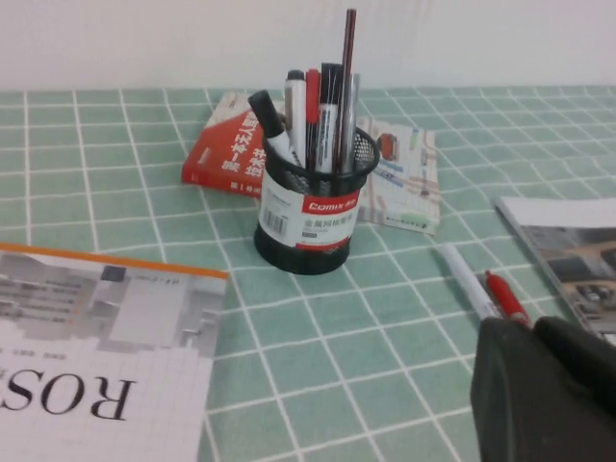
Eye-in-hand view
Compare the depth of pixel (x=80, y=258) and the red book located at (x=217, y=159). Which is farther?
red book located at (x=217, y=159)
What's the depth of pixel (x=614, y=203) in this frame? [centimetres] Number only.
64.3
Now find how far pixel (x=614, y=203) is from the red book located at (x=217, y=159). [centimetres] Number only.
43.3
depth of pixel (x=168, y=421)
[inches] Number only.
13.5
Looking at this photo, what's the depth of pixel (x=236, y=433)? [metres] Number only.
0.363
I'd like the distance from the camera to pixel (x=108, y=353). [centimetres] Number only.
37.4
